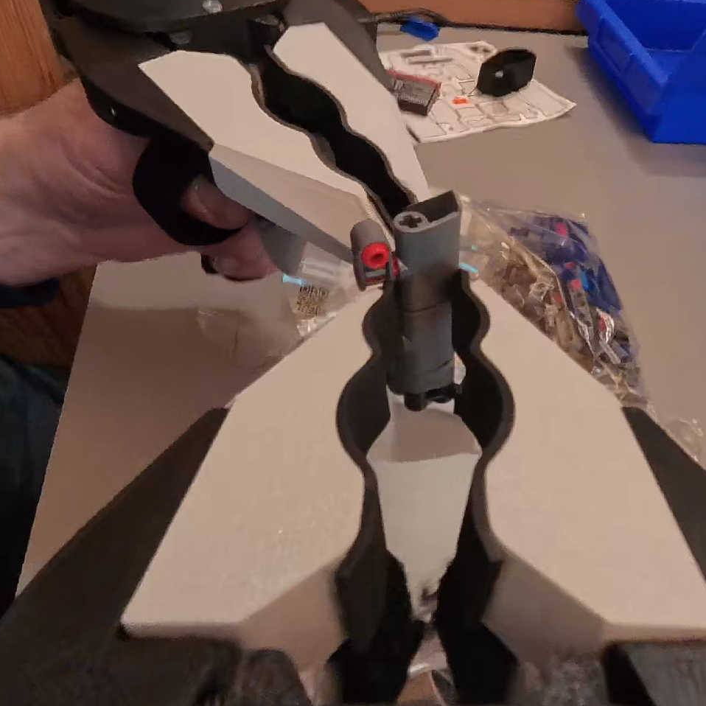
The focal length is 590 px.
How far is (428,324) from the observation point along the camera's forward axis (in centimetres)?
14.0

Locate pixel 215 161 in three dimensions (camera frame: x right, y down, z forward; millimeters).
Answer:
(-35, -52, 165)

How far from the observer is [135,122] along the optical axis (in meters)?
0.17

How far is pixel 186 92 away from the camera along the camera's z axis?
0.17m

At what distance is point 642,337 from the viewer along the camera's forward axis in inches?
13.16

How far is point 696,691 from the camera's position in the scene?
0.179 feet

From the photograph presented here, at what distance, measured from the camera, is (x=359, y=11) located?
0.54 metres

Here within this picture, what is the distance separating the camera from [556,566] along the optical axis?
6.7 cm

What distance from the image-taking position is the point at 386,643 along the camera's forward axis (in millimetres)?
228

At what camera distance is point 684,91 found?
436 mm
